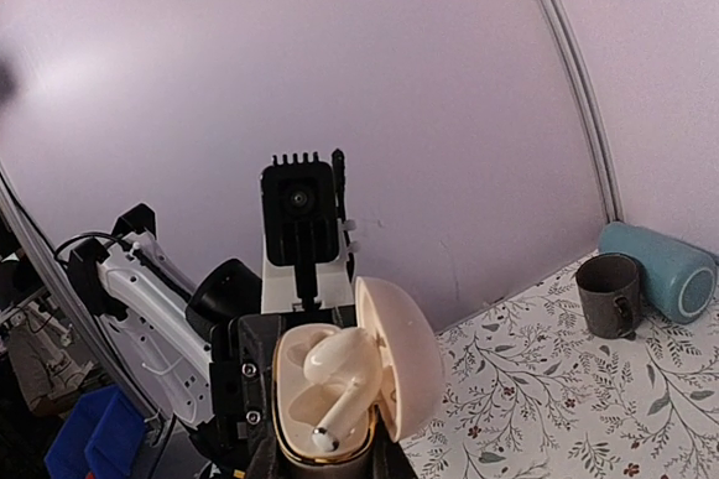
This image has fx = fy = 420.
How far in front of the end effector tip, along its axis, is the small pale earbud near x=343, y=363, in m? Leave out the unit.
0.008
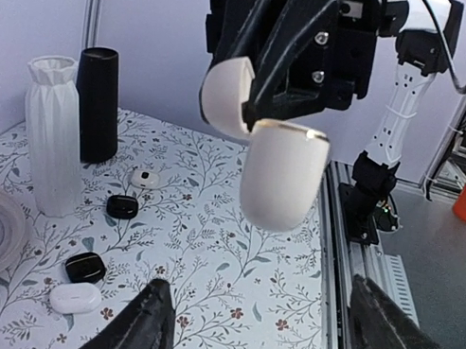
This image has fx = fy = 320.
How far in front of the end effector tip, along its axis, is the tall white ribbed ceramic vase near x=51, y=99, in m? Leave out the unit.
0.274
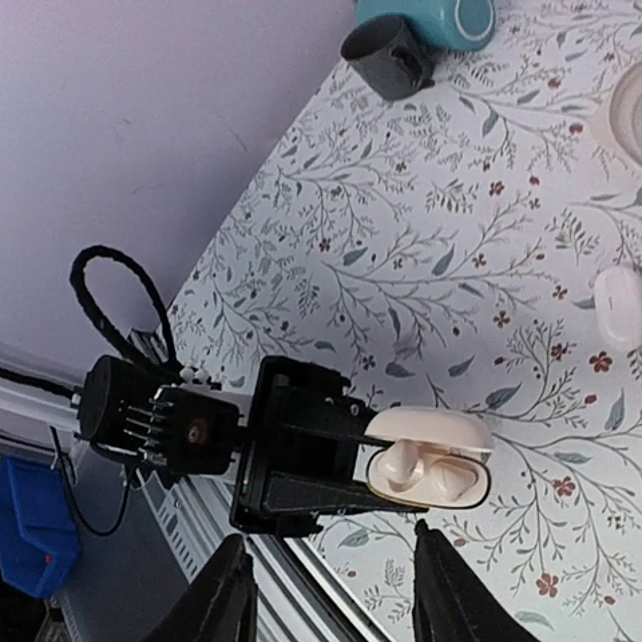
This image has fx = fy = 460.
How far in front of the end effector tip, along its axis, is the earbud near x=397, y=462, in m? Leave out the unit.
0.067
